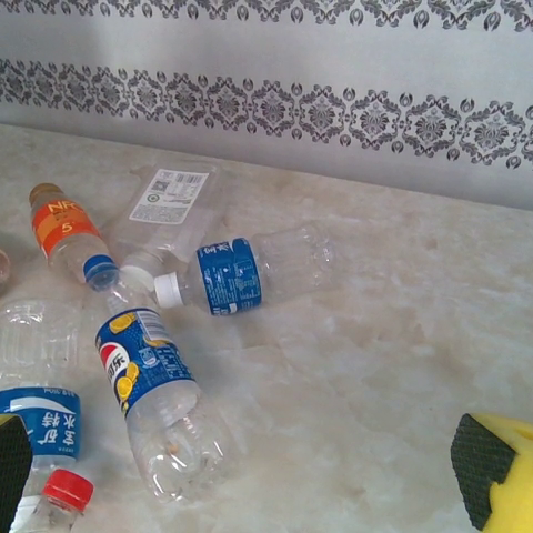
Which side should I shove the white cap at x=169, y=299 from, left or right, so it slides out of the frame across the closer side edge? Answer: right
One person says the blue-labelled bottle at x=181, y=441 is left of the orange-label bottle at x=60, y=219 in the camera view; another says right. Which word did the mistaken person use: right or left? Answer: left
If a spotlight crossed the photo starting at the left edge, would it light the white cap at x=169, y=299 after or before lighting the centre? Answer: before
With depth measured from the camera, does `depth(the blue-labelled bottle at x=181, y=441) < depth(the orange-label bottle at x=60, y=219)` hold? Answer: yes
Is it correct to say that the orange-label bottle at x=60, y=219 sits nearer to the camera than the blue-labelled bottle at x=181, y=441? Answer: no
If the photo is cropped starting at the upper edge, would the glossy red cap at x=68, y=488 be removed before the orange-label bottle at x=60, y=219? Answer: no
